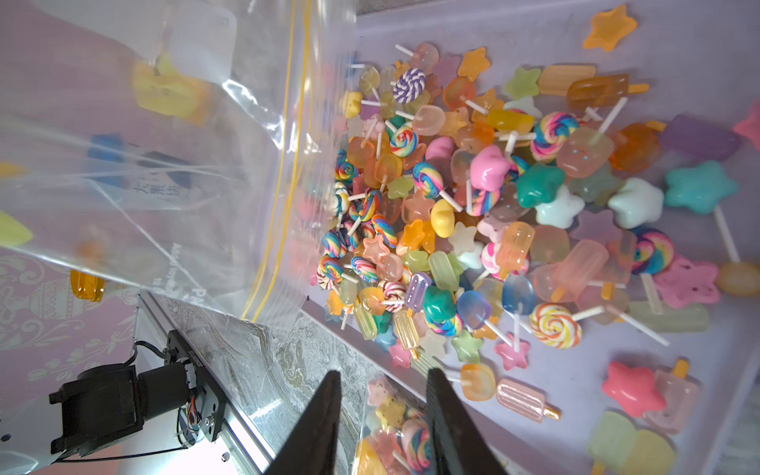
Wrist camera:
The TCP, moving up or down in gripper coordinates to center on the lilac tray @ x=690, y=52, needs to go 10.4 centimeters up.
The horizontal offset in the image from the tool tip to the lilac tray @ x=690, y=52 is 15.4 centimeters right.
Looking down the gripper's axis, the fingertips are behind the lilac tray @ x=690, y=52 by 9.6 centimeters.
